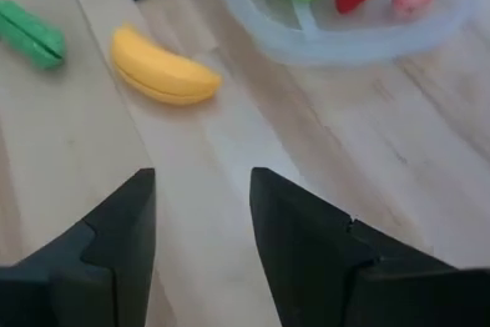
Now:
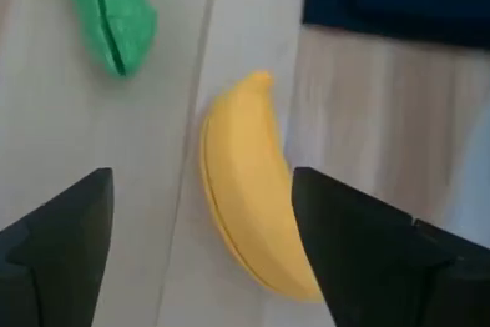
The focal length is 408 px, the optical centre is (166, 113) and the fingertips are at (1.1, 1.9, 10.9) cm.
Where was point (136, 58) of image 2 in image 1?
[61, 47]
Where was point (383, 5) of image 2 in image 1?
out of view
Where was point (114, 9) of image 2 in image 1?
[40, 36]
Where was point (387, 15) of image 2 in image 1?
out of view
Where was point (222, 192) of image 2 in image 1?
[144, 77]
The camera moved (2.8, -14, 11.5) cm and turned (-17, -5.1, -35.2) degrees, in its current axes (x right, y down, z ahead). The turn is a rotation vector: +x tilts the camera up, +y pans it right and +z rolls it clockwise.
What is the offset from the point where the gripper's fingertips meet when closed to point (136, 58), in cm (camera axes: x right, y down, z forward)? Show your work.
Match in image 1: (61, 47)
Lens distortion: small
Without the rotation = (61, 47) rotated by (17, 5.1, 35.2) degrees = (188, -123)
Shift in y = -123 - 58 = -181 px
Pixels from centre = -123 - 113 = -236 px
Depth = (focal length · move down - pixels from centre · move ahead) / shift = (408 · (-14) - (-236) · 11.5) / (-181) = (-5712 - (-2714)) / (-181) = -2998 / (-181) = 16.6 cm
Right of the camera = (x - centre x) · depth / focal length = (136 - 166) · 16.6 / 408 = -1.2 cm
Down from the camera = (y - centre y) · depth / focal length = (58 - 113) · 16.6 / 408 = -2.2 cm
From the fingertips = (right, down, depth) - fingertips = (-1.2, -2.2, 16.6) - (1.1, 1.9, 10.9) = (-2.3, -4.1, 5.7) cm
Is that point where the fingertips would close? no
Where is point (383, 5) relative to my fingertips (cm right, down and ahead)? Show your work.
Match in image 1: out of view, so can't triangulate
Depth by eye ≈ 19.3 cm
Right of the camera ≈ 10.4 cm
Down from the camera ≈ -5.2 cm
From the fingertips = (right, down, depth) - fingertips = (10.4, -5.2, 19.3) - (1.1, 1.9, 10.9) = (9.3, -7.1, 8.4) cm
Is that point where the fingertips would close? no
